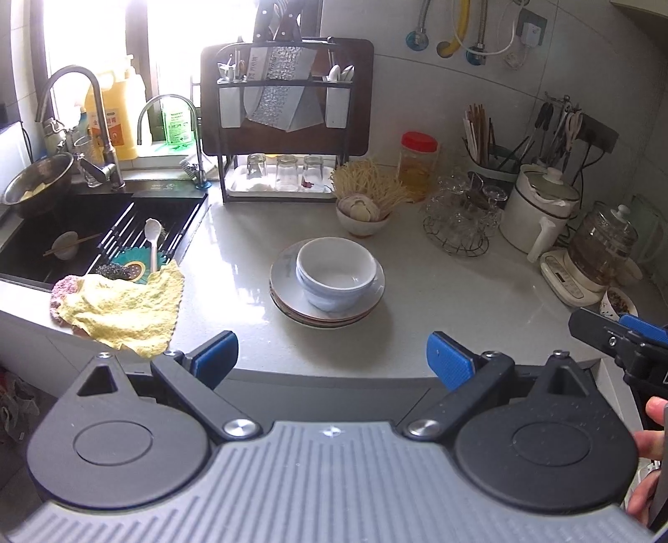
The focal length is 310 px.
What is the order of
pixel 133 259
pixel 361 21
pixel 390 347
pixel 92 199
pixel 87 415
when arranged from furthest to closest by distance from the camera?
pixel 92 199, pixel 133 259, pixel 361 21, pixel 390 347, pixel 87 415

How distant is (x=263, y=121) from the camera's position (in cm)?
60.3

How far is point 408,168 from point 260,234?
399 millimetres

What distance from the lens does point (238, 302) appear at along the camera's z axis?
1.662 feet

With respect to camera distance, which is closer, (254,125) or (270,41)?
(270,41)

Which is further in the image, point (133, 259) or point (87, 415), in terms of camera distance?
point (133, 259)

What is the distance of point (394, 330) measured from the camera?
0.495 meters

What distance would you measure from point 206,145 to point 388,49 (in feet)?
1.660

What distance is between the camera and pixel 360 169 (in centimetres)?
63.3

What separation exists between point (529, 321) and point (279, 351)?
0.474 metres

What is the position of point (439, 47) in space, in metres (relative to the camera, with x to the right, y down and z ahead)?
(0.259, -0.520, 0.593)

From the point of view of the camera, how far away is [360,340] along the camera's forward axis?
0.476 m

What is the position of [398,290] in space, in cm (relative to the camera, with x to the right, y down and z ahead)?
(11.9, 5.0, 55.9)

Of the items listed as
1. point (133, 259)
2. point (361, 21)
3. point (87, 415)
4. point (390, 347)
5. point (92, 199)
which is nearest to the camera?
point (87, 415)

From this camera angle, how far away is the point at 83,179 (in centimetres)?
73.4

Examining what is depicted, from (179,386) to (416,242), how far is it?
2.098ft

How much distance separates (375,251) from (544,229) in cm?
38.7

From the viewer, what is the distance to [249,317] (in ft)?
1.597

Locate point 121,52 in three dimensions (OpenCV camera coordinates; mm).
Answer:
(-658, -658, 638)

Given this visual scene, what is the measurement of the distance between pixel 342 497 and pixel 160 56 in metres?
1.059

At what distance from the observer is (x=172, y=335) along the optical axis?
1.447 ft

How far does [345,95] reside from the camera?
566mm

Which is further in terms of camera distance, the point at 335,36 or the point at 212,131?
the point at 212,131
